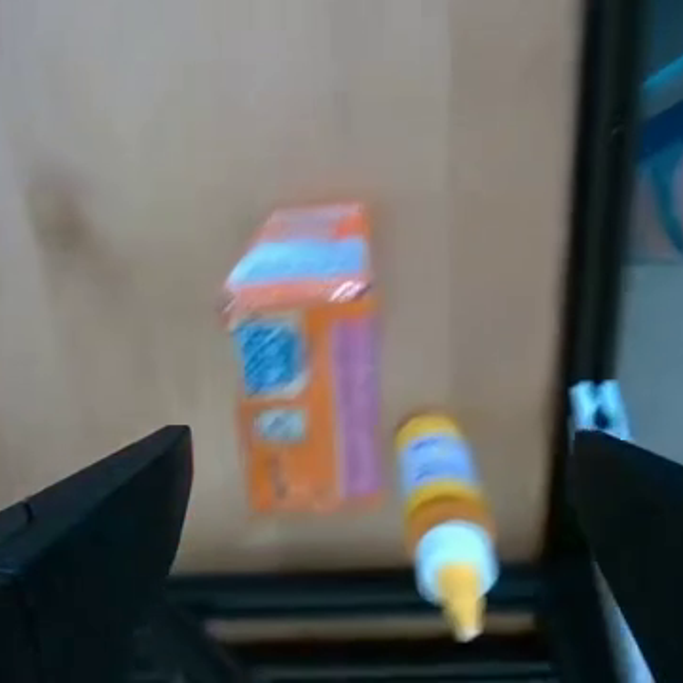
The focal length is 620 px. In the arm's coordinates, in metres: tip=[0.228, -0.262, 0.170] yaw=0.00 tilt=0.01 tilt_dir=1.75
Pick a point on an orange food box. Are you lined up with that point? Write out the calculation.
Orange food box: at (308, 357)
Going straight down, the gripper lands at: (363, 356)
Gap right in the picture ≈ -0.014 m
Gap up in the picture ≈ 0.000 m
Picture right, in the arm's axes = (cos(yaw), sin(yaw)) = (cos(0.00), sin(0.00)) = (1.000, 0.000)
Picture up, in the arm's axes = (-sin(yaw), cos(yaw)) = (0.000, 1.000)
Move = gap right × picture right + gap up × picture up = -0.014 × (1.000, 0.000) + 0.000 × (0.000, 1.000) = (-0.014, 0.000) m
New position = tip + move = (0.228, -0.262) + (-0.014, 0.000) = (0.214, -0.262) m
Length of the move = √((-0.014)² + 0.000²) = 0.014 m
Lined up (within 0.02 m)? 0.014 < 0.02, so yes
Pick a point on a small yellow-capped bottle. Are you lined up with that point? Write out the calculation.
Small yellow-capped bottle: at (441, 516)
Going straight down, the gripper lands at: (363, 356)
Gap right in the picture ≈ 0.034 m
Gap up in the picture ≈ -0.084 m
Picture right, in the arm's axes = (cos(yaw), sin(yaw)) = (cos(0.00), sin(0.00)) = (1.000, 0.000)
Picture up, in the arm's axes = (-sin(yaw), cos(yaw)) = (0.000, 1.000)
Move = gap right × picture right + gap up × picture up = 0.034 × (1.000, 0.000) + (-0.084) × (0.000, 1.000) = (0.034, -0.084) m
New position = tip + move = (0.228, -0.262) + (0.034, -0.084) = (0.262, -0.346) m
Length of the move = √(0.034² + (-0.084)²) = 0.091 m
Lined up (within 0.02 m)? 0.091 ≥ 0.02, so no
